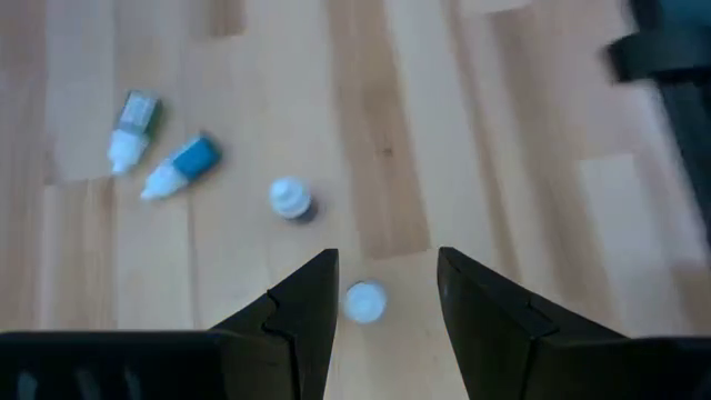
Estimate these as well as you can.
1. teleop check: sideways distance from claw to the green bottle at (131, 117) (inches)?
The left-right offset of the green bottle at (131, 117) with respect to the end effector is 5.4 inches to the left.
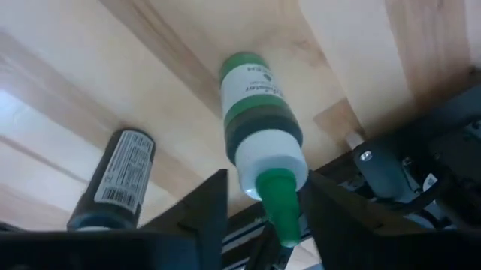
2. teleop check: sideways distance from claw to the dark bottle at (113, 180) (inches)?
The left-right offset of the dark bottle at (113, 180) with respect to the end effector is 3.4 inches to the left.
